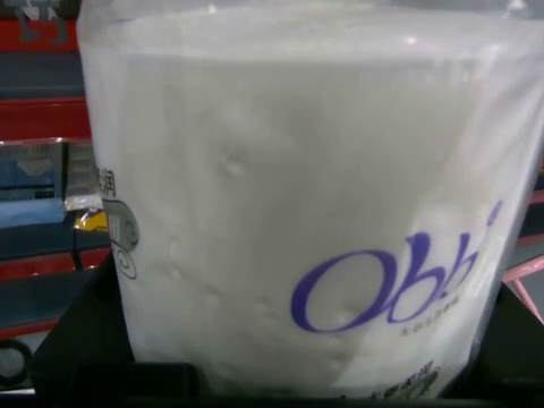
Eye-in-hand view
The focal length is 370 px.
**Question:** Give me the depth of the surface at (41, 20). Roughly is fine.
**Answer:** 29 centimetres.

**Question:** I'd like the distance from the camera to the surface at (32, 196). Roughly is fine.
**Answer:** 62 centimetres.

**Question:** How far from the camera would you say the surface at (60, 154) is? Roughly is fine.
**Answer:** 67 centimetres.

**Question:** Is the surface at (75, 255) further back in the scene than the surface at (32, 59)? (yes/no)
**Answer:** Yes.

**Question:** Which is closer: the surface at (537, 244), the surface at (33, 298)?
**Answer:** The surface at (33, 298).

